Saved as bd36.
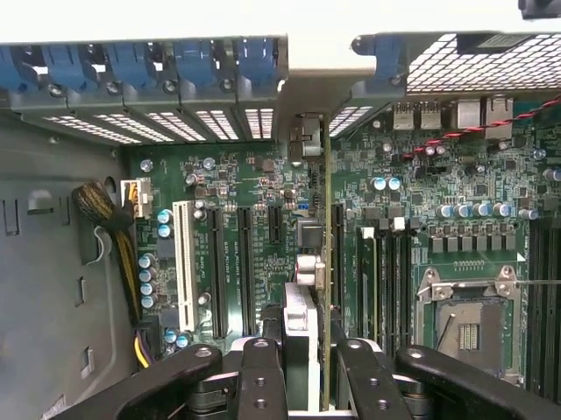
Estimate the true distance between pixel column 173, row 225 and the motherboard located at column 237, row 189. About 4.9 cm.
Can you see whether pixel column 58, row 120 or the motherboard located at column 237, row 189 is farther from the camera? That would be the motherboard located at column 237, row 189.
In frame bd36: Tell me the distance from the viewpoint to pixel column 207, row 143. Around 23.0 cm.
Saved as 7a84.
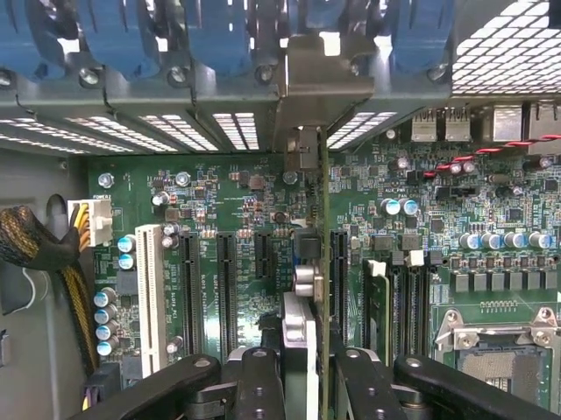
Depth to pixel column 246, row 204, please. 19.1 cm from the camera.
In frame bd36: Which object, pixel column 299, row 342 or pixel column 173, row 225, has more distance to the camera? Pixel column 173, row 225, I'd say.
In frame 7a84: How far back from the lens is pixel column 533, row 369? Close to 20.1 cm.
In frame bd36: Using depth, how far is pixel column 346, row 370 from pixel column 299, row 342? About 2.7 cm.
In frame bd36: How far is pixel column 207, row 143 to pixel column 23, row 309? Just about 13.8 cm.
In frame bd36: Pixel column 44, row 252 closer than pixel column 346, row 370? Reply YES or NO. NO.
